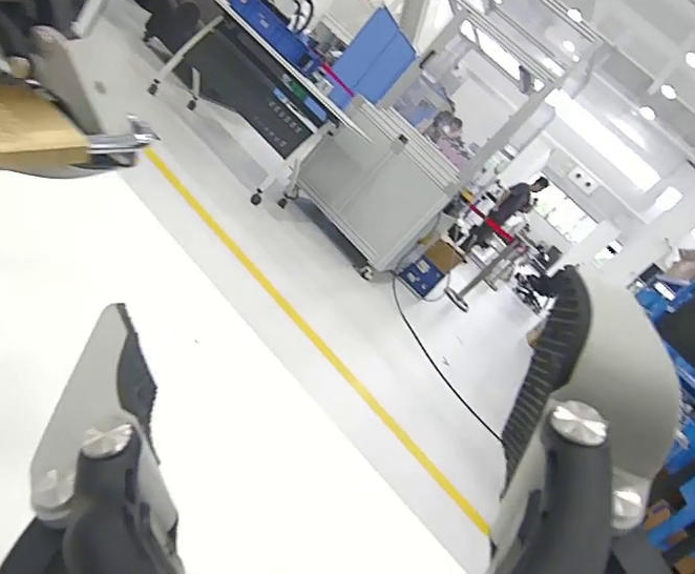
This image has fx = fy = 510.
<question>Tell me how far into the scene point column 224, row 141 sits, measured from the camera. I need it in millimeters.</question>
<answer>It's 3676 millimeters away.</answer>
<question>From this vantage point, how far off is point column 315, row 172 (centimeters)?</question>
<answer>The depth is 384.0 centimeters.</answer>
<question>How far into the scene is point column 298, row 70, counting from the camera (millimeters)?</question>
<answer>Its depth is about 3129 millimeters.</answer>
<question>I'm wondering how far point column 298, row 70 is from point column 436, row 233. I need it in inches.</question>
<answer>Approximately 67.4 inches.</answer>
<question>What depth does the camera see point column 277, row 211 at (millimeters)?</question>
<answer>I'd estimate 3395 millimeters.</answer>
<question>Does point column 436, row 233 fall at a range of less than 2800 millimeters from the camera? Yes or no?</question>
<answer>No</answer>
